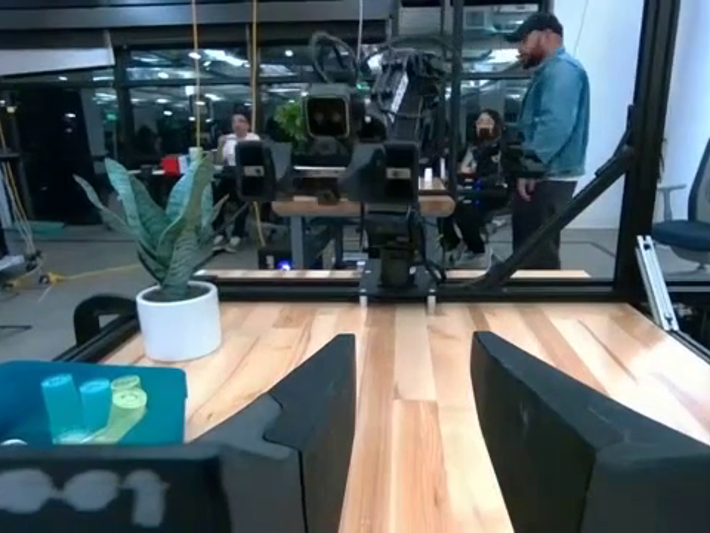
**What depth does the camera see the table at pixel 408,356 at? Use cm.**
57.5 centimeters.

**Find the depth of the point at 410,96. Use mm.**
699 millimeters.

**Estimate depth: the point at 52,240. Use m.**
5.154 meters.

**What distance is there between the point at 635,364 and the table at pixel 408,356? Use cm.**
25.9 centimeters.

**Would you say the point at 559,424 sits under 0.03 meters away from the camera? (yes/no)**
No.

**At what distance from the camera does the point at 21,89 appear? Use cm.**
442.7 centimeters.

